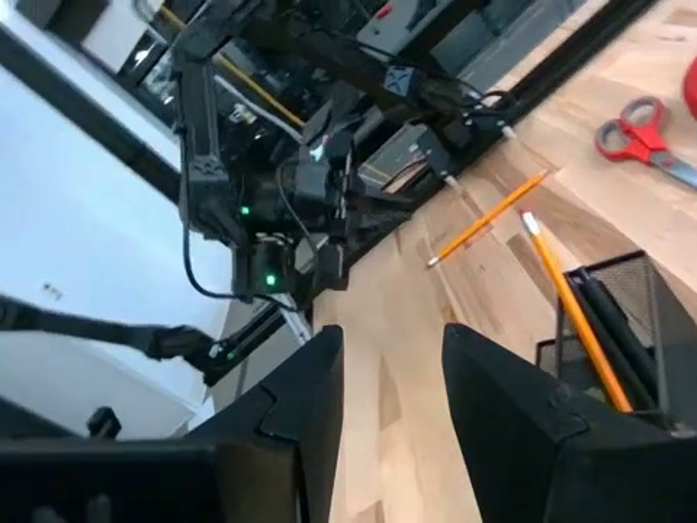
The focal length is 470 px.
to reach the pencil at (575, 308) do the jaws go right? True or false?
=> True.
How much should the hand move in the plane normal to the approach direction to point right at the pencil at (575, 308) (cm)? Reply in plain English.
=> To center the pencil at (575, 308) on the tool axis, the gripper moves 12 cm to the right and 7 cm down.
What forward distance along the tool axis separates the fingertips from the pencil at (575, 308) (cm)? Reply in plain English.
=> Moving straight along its axis, the tool tip reaches the level of the pencil at (575, 308) after 15 cm.
